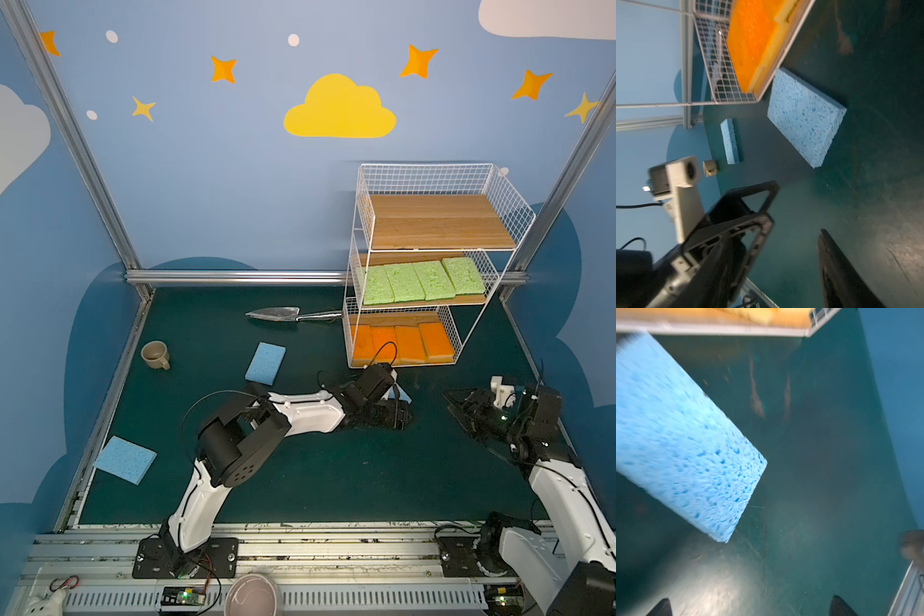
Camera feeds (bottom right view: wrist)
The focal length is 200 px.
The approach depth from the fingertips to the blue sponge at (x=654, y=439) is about 7 centimeters.
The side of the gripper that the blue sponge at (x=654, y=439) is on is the left.
